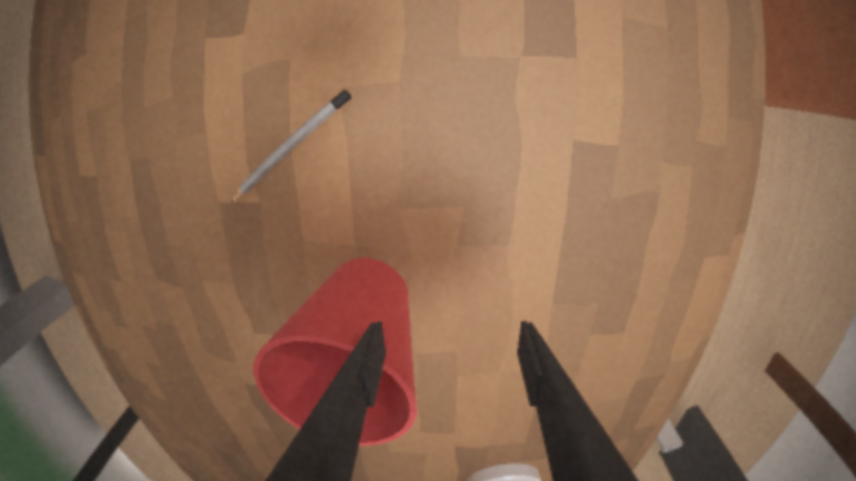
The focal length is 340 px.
the pencil forward separation from the fingertips along the tool axis	8.8 centimeters
lateral correction for the pencil	left
camera-to-cup distance	13.3 centimeters
fingertip distance (the spot at pixel (476, 184))	10.6 centimeters
the cup left-right offset from the fingertips	left 4.6 centimeters
fingertip aim correction toward the spot at pixel (535, 420)	right 8.3 centimeters, down 19.6 centimeters
